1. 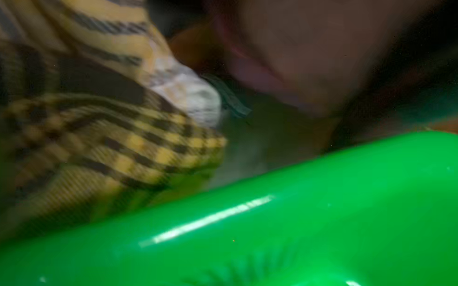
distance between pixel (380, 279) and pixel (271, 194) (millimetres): 113
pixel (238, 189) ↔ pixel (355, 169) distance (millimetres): 47
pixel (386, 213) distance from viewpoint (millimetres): 135
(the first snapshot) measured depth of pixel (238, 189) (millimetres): 110
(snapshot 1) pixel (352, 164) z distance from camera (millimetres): 120
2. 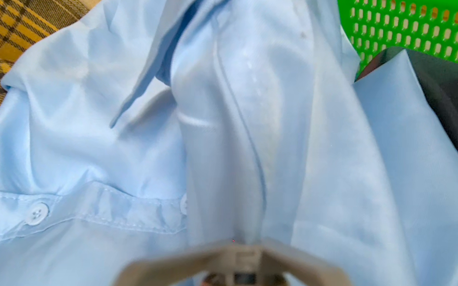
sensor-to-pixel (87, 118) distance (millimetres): 179
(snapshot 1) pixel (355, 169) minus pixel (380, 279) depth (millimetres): -55
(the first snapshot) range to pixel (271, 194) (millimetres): 110
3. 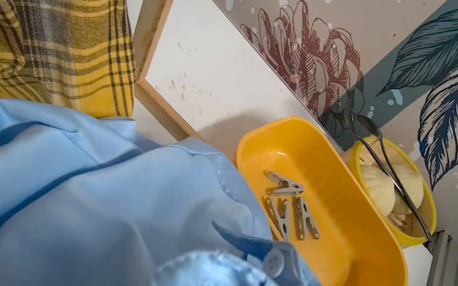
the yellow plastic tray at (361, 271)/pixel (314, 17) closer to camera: yellow plastic tray at (361, 271)
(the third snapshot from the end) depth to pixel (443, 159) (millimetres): 124
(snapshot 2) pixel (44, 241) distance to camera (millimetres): 157
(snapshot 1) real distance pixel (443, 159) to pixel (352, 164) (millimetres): 39
